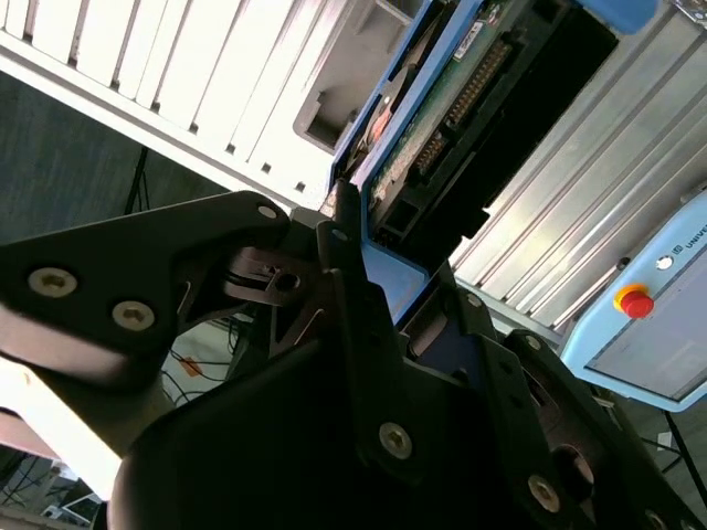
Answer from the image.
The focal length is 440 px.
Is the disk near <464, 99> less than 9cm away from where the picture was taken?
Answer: no
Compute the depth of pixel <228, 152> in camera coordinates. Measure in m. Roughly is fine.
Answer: 0.44
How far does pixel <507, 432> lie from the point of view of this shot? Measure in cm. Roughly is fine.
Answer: 8
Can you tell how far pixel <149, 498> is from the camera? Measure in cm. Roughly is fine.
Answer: 5
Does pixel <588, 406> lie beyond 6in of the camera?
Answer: no
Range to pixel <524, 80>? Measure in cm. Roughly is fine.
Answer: 11
